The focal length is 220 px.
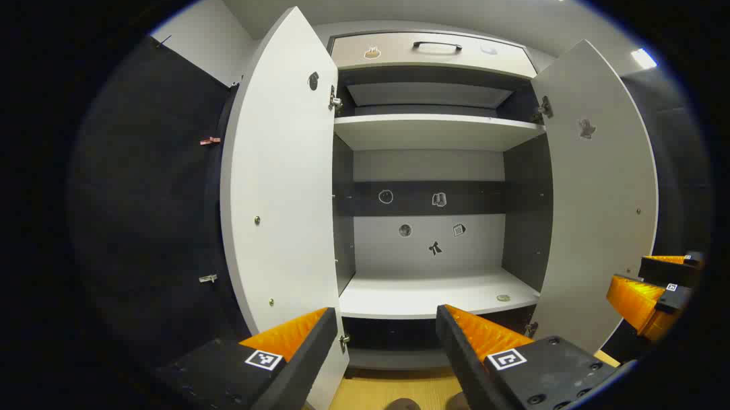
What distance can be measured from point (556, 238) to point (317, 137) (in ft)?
1.655

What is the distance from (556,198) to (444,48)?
18.24 inches

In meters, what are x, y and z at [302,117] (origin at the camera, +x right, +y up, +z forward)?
(-0.091, 0.140, 0.274)

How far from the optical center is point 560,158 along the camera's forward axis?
11.01 inches

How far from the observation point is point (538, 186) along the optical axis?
39.3cm

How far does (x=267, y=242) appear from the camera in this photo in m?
0.202

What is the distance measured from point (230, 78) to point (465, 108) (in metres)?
1.311

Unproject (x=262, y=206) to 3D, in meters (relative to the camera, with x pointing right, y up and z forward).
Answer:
(-0.102, -0.001, 0.198)

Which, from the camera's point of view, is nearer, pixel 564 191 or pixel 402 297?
pixel 564 191

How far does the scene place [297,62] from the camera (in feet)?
0.749

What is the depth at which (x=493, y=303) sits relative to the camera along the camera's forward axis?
1.209 feet

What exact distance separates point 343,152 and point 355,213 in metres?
0.223

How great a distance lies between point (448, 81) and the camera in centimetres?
44.1

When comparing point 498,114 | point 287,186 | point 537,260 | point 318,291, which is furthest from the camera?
point 498,114

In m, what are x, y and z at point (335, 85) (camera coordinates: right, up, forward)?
(-0.071, 0.297, 0.403)

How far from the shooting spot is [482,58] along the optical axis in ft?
1.120

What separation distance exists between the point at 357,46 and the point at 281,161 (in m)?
0.424

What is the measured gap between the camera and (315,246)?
32.3cm

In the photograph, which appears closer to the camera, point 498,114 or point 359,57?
point 359,57

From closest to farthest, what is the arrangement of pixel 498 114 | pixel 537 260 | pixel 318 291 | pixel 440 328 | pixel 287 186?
pixel 440 328
pixel 287 186
pixel 318 291
pixel 537 260
pixel 498 114

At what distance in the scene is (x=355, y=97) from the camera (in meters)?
0.586

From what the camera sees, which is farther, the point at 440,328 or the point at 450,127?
the point at 450,127

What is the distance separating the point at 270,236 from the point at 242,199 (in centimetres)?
5.9
